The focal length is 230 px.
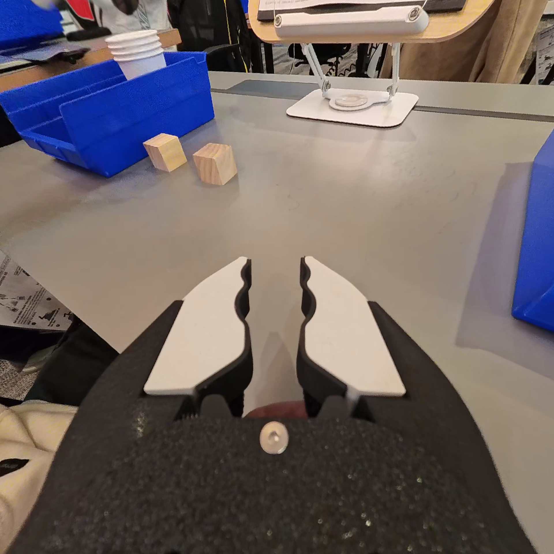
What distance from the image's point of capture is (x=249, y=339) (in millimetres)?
77

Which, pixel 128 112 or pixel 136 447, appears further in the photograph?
pixel 128 112

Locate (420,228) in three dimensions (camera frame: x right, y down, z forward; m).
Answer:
(0.150, -0.051, 0.243)

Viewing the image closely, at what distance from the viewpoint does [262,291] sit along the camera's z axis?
0.21m

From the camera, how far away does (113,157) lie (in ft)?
1.21

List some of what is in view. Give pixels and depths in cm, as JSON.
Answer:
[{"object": "blue plastic bin", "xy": [144, 120], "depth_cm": 38.3}, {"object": "grey table", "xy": [329, 194], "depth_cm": 29.5}]

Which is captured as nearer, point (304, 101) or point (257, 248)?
point (257, 248)

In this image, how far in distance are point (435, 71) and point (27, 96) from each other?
5.809ft

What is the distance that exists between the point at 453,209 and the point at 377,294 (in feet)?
0.49

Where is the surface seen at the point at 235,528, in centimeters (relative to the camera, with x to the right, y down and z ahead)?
(-0.7, 4.1, 3.8)

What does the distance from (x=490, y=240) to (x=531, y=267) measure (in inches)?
2.29

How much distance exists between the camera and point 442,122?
0.39 meters

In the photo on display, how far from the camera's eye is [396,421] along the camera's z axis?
0.06 meters

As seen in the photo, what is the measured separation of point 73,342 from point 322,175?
0.44 m

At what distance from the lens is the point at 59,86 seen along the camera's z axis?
425 millimetres

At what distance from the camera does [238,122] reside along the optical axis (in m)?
0.47

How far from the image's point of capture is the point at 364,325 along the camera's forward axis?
0.08 meters

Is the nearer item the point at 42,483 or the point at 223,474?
the point at 223,474
